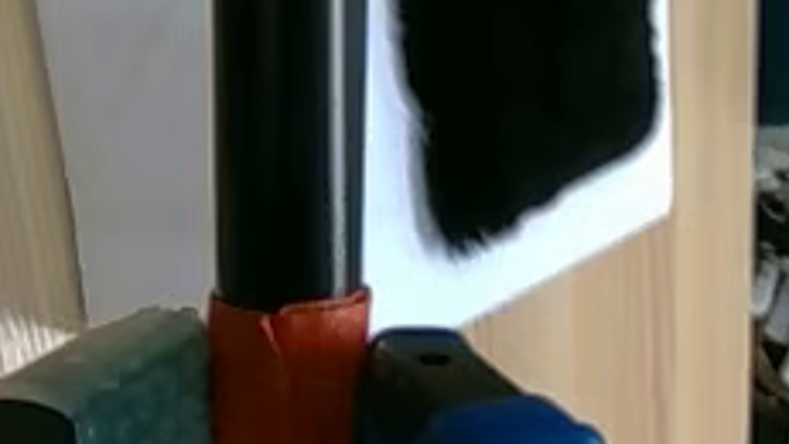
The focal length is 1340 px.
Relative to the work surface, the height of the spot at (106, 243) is 1.6 cm.
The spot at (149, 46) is 4.3 cm above the work surface.
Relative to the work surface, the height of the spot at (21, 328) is 0.0 cm.
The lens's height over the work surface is 26.8 cm.
